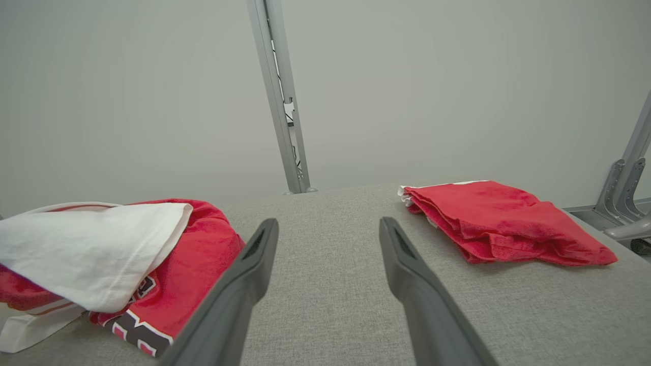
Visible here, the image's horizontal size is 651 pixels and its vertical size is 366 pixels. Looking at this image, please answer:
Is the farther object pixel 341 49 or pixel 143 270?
pixel 341 49

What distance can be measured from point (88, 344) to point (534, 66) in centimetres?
97.0

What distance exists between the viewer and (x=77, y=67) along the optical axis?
1.916 ft

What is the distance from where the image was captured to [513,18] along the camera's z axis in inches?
22.34

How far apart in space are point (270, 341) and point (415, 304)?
0.165m

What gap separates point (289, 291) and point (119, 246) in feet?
0.504

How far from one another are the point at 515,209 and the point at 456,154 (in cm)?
47.6

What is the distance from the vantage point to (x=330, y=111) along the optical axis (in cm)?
66.4

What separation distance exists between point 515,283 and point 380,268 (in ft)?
0.391

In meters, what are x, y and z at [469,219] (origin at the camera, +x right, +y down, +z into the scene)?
(0.140, 0.017, 0.241)

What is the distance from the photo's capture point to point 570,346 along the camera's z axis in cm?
16.5

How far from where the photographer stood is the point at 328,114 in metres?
0.667

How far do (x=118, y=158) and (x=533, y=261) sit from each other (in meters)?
0.919

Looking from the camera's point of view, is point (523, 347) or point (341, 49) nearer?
point (523, 347)

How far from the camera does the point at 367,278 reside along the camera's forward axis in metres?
0.244

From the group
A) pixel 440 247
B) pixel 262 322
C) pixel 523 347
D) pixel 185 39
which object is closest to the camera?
pixel 523 347

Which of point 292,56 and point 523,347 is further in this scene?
point 292,56

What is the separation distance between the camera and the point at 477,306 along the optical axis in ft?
0.667

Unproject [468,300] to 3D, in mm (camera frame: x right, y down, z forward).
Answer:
(121, 83, 209)

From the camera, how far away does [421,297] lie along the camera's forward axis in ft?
0.240

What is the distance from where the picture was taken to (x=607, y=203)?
75.2 cm

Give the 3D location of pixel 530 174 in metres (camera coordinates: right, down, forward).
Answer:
(0.618, -0.084, 0.737)

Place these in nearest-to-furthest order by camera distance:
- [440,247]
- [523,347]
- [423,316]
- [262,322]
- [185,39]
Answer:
[423,316]
[523,347]
[262,322]
[440,247]
[185,39]
